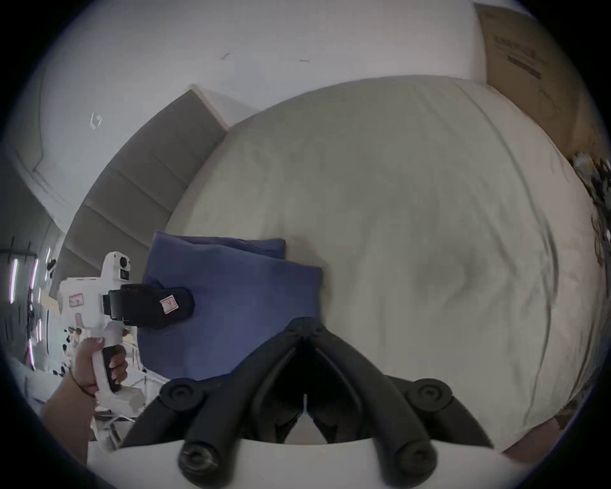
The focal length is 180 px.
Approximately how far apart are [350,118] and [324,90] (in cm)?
41.4

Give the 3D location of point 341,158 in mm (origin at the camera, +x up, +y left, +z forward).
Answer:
(173, -73, 331)

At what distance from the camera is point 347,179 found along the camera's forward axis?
0.298m

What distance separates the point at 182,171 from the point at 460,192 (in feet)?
3.034

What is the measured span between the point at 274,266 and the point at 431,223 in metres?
0.219

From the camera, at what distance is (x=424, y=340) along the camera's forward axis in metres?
0.152

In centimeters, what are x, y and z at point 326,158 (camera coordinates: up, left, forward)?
(18.2, -4.4, 35.0)

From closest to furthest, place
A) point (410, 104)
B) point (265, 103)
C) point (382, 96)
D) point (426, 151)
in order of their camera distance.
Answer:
point (426, 151), point (410, 104), point (382, 96), point (265, 103)

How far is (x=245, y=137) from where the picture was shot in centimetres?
63.4

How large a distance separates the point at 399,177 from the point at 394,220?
0.087 meters

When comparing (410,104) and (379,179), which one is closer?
(379,179)

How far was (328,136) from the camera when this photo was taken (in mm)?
391

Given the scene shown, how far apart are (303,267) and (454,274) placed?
0.639 ft

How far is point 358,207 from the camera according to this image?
264 mm

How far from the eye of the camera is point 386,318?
0.593 feet

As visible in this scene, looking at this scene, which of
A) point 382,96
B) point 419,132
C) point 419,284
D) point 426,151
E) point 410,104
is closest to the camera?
point 419,284

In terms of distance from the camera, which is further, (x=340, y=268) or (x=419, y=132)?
(x=419, y=132)

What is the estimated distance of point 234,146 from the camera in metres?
0.639

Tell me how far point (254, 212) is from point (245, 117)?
2.849 ft

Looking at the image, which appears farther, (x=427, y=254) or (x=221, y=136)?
(x=221, y=136)

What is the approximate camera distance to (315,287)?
0.746 feet

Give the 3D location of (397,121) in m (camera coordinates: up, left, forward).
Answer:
(0.295, -0.220, 0.330)

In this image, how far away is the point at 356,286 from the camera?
0.696 feet
